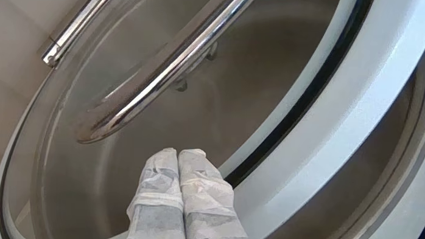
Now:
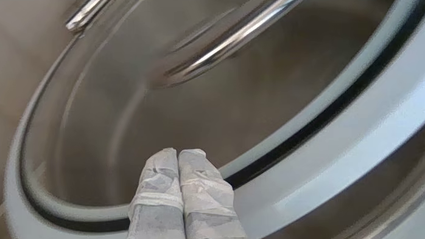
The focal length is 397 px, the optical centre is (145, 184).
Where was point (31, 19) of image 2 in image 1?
[9, 57]
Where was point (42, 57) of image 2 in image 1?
[24, 91]
